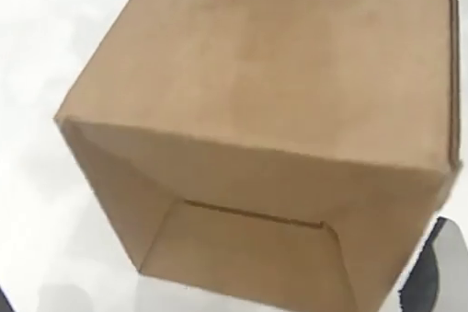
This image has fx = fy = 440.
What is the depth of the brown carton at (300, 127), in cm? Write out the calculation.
Physical span: about 8.6 cm
Edges: (54, 118), (459, 134)
Span in the image = sqrt((459 - 54)^2 + (134 - 118)^2) = 405 px
Distance from the camera = focal length * physical span / span in the image = 440 * 8.6 / 405 = 9.3 cm
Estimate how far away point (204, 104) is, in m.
0.10
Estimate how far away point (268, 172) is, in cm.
9.6
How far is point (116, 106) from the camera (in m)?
0.10
